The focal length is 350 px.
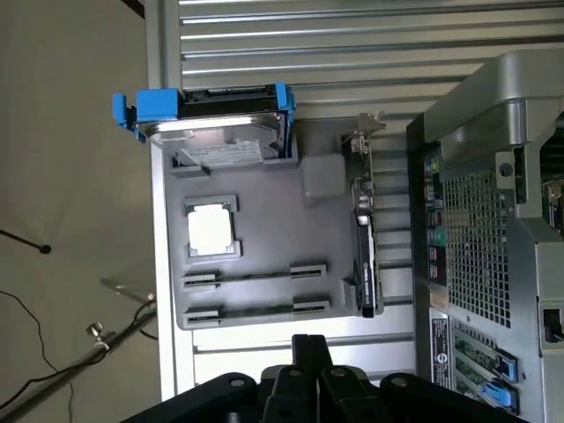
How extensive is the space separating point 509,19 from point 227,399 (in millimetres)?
478

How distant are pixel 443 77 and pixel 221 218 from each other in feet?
0.950

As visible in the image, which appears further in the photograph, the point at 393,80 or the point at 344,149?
the point at 393,80

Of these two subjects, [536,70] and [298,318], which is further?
[298,318]

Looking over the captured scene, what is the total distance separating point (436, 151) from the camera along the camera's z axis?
328 millimetres

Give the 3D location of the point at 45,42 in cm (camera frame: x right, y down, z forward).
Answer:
(-87.3, -64.0, 127.0)

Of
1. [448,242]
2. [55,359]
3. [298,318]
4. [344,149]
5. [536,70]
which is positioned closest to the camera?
[536,70]

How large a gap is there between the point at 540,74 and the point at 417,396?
21.4 cm

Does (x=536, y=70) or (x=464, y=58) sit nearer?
(x=536, y=70)

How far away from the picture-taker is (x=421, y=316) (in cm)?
35.8

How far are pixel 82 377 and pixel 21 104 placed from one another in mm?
1012

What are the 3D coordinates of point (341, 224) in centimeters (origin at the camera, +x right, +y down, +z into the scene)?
(6.4, 0.9, 36.8)

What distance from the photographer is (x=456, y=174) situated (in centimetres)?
29.4

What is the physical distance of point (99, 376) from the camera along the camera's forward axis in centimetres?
120.7

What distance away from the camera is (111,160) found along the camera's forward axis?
1.242 meters

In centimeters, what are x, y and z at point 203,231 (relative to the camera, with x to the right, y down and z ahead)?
(-8.0, 1.6, 35.4)

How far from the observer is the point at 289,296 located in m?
0.364

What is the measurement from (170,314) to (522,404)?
1.027ft

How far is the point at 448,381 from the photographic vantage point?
0.351m

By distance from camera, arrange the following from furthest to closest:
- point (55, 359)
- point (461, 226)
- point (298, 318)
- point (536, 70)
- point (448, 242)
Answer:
point (55, 359)
point (298, 318)
point (448, 242)
point (461, 226)
point (536, 70)

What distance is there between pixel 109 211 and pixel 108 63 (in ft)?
1.788

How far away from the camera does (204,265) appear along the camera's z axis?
36.3 cm

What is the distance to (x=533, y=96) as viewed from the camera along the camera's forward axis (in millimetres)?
209
